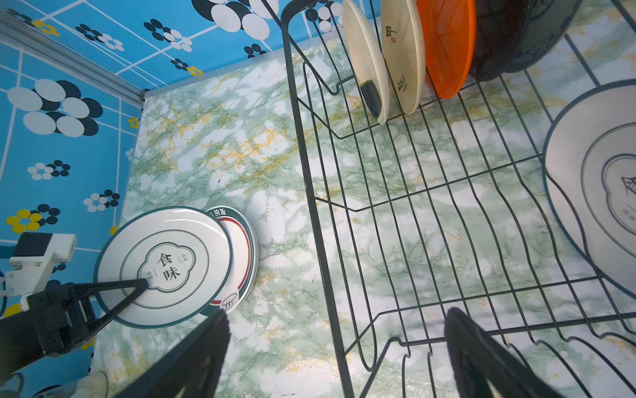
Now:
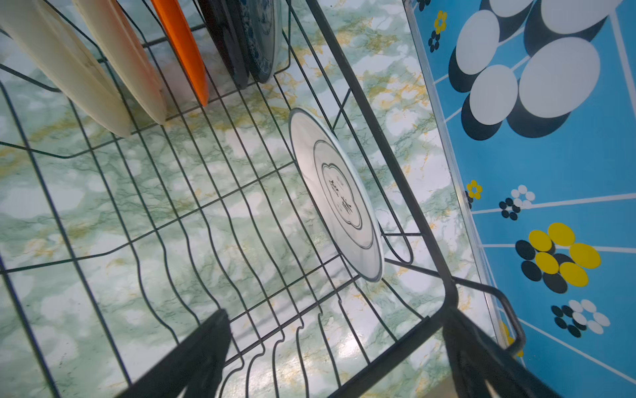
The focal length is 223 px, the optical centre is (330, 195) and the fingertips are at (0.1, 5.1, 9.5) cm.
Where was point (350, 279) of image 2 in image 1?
[614, 314]
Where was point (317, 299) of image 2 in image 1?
[556, 320]
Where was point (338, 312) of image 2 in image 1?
[576, 350]
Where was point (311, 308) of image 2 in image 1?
[545, 327]
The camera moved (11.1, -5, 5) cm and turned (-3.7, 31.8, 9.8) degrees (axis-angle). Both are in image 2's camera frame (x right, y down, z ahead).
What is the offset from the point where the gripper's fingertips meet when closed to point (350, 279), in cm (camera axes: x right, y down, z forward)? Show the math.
In image 1: (614, 314)
Lens distortion: small
Without the rotation = (614, 314) rotated by (3.7, -31.8, -9.8) degrees = (417, 235)
Parallax in x = 417 - 350 = 67 px
Pixels from centre = 417 - 330 = 87 px
Depth = (focal length × move right - pixels from centre × move ahead) / parallax = (223 × 11.1 - 87 × 5) / 67 = (2475.3 - 435) / 67 = 2040.3 / 67 = 30.5 cm
Right of the camera ≈ 2.8 cm
Down from the camera ≈ 10.7 cm
From the fingertips = (right, down, depth) - fingertips = (2.8, 10.7, 30.5) - (0.1, 5.1, 9.5) = (2.7, 5.6, 21.0) cm
Between the fingers? no
